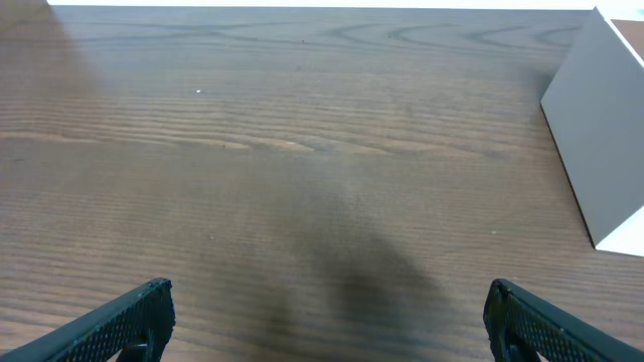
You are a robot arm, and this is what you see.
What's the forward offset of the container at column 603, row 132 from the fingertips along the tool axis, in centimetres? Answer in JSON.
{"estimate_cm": 16.7}
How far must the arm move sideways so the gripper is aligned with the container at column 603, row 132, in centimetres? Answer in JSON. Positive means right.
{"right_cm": 21.2}
